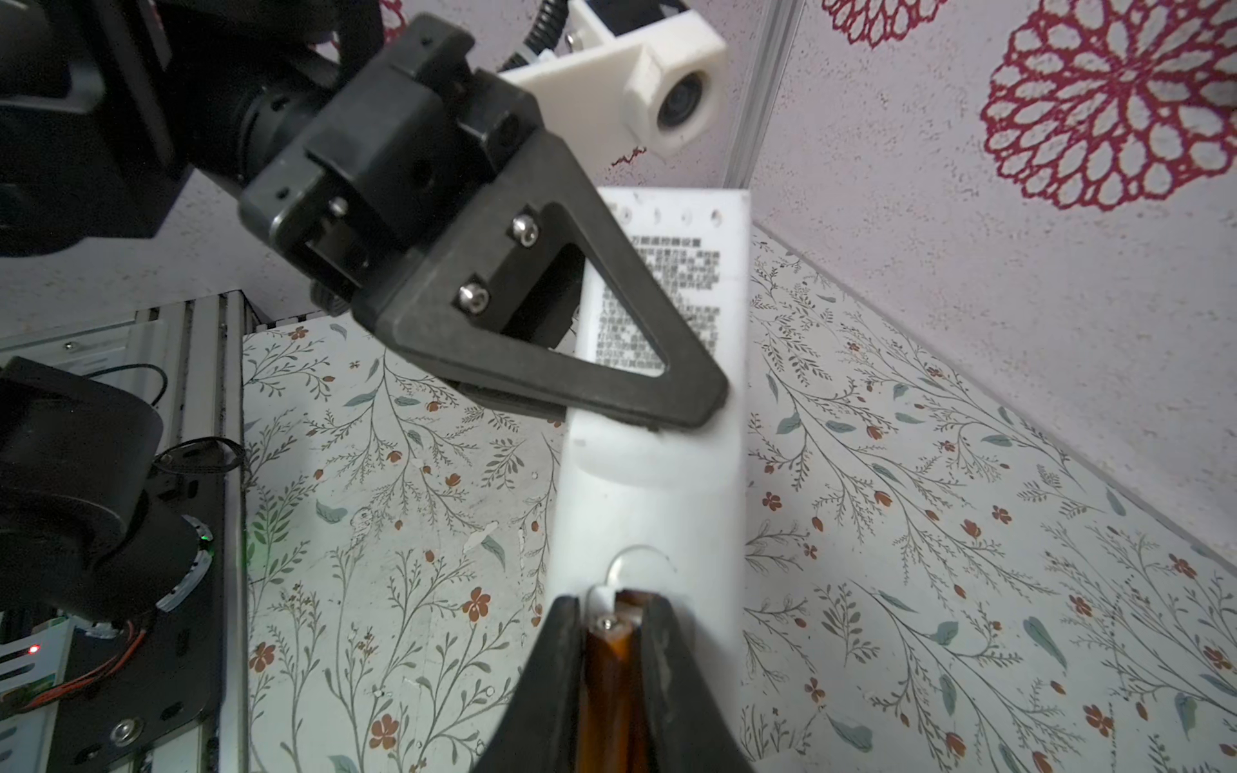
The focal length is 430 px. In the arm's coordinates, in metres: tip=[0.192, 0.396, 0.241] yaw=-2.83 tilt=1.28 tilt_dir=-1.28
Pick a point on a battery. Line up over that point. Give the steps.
Battery: pixel (607, 674)
Spot straight below the gripper: (608, 621)
Offset right in the image ≈ -0.001 m
Offset up in the image ≈ -0.010 m
Image right, in the arm's axes = (cos(yaw), sin(yaw)) = (cos(-2.83), sin(-2.83)) = (-0.952, -0.307)
Image up, in the arm's axes = (-sin(yaw), cos(yaw)) = (0.307, -0.952)
Move = offset right × image right + offset up × image up = -0.001 × (-0.952, -0.307) + (-0.010) × (0.307, -0.952) = (-0.002, 0.010) m
Target = tip + move = (0.192, 0.396) + (-0.002, 0.010) = (0.190, 0.406) m
Length of the move = √((-0.002)² + 0.010²) = 0.010 m
Lined up already (within 0.02 m)? 0.010 < 0.02, so yes
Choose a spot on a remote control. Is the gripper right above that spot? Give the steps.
Remote control: pixel (655, 487)
Spot straight below the gripper: (608, 621)
Offset right in the image ≈ 0.010 m
Offset up in the image ≈ 0.026 m
Image right, in the arm's axes = (cos(yaw), sin(yaw)) = (cos(-2.83), sin(-2.83)) = (-0.952, -0.307)
Image up, in the arm's axes = (-sin(yaw), cos(yaw)) = (0.307, -0.952)
Move = offset right × image right + offset up × image up = 0.010 × (-0.952, -0.307) + 0.026 × (0.307, -0.952) = (-0.002, -0.028) m
Target = tip + move = (0.192, 0.396) + (-0.002, -0.028) = (0.190, 0.368) m
Length of the move = √((-0.002)² + (-0.028)²) = 0.028 m
Lined up (within 0.02 m)? 0.028 ≥ 0.02, so no
